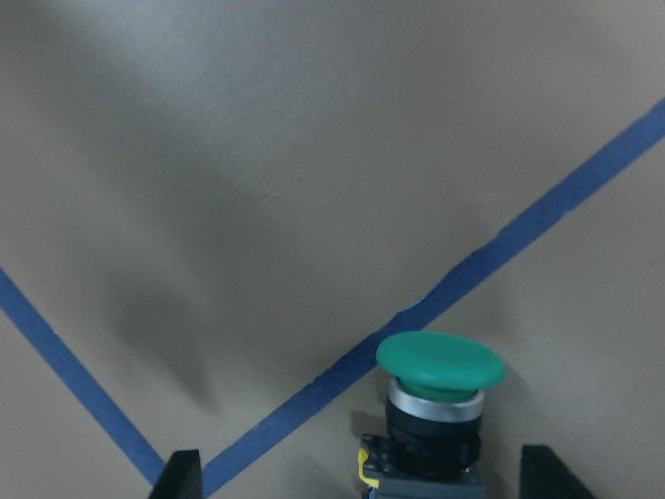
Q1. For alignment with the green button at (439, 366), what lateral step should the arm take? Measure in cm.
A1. 2.4 right

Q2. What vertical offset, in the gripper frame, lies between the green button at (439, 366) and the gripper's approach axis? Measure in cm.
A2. 3.0 up

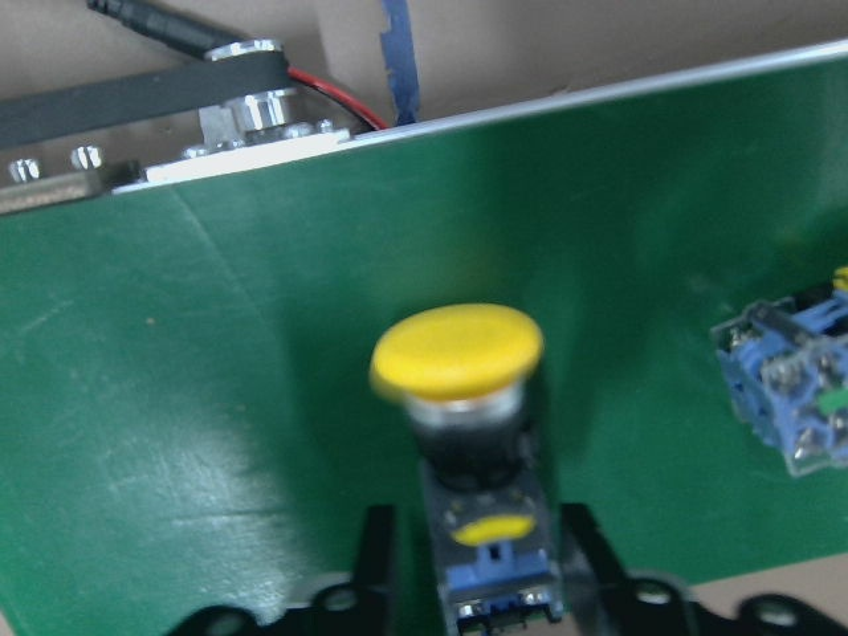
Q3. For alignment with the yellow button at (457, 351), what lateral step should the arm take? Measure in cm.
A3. 0.5 left

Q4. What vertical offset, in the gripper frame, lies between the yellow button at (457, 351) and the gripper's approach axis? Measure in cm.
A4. 5.2 up

